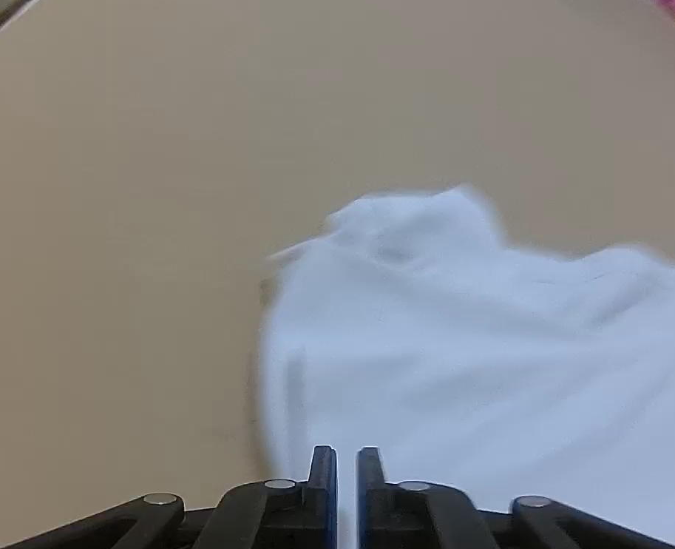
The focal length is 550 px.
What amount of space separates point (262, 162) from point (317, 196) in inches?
1.96

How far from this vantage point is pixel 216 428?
0.24m

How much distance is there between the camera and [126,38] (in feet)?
1.62

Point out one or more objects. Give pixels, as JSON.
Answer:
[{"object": "shirt", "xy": [551, 379]}]

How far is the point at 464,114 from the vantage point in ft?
1.55

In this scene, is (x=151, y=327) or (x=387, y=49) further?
(x=387, y=49)

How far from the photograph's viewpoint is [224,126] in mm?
399

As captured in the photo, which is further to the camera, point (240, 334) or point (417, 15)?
point (417, 15)

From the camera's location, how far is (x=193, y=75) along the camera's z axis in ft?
1.47

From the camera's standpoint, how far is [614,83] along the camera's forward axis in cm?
63.0

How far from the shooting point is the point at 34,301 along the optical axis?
26.7 cm

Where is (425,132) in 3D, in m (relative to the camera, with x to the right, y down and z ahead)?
(0.071, -0.116, 0.437)

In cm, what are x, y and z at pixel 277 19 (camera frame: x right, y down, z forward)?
(-6.6, -28.1, 56.0)

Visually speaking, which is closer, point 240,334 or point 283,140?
point 240,334

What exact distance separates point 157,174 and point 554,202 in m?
0.29

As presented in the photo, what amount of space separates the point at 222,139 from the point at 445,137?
0.18 metres

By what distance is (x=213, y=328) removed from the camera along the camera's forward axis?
0.900 feet

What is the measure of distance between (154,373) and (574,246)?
29.3 centimetres
